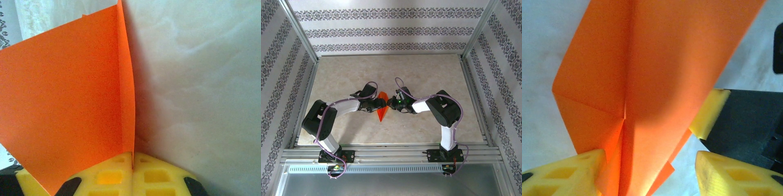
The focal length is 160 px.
Find the distance between point (691, 154) and the camera. (Unit: cm) A rough figure will do.

16cm

Where along the depth axis is point (714, 100), counting from the camera? (Unit: cm) A rough figure will do.

9cm

Does point (540, 62) sit beyond the 20cm mark from the camera?

No

Let me know the depth of point (749, 122). (Unit: cm) A rough figure will do.

9cm

What depth would a depth sensor at the camera report for point (603, 101)? (Unit: cm) A rough figure will do.

9cm

Report the depth value at point (701, 184). (Unit: cm) A rough figure will do.

8cm

